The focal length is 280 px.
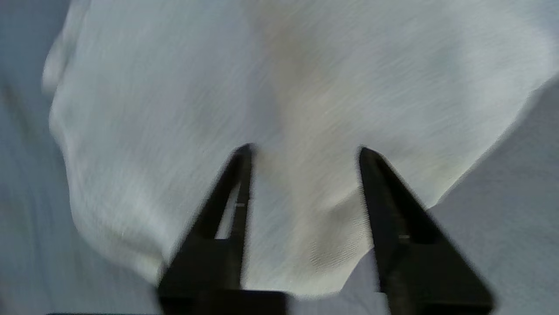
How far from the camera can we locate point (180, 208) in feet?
0.54

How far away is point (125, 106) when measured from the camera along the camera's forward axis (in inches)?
6.16

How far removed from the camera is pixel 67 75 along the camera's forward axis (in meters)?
0.17

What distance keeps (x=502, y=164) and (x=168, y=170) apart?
254mm

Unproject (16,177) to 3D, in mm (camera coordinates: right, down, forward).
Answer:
(-177, 13, 185)

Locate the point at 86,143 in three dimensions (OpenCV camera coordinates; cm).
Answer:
(-12.0, -0.9, 17.1)

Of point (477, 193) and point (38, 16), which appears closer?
point (38, 16)

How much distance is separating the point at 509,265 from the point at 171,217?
0.30 meters

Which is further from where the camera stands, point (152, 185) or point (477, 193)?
point (477, 193)

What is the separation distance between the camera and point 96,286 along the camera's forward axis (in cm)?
21.0

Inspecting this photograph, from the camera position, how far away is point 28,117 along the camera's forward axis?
17.9 cm

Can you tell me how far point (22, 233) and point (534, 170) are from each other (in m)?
0.40

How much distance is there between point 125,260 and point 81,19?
159 mm

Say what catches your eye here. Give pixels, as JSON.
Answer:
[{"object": "pale garment", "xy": [262, 88]}]

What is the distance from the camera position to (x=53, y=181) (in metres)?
0.19

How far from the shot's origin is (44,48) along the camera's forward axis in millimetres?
172

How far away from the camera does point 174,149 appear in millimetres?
160
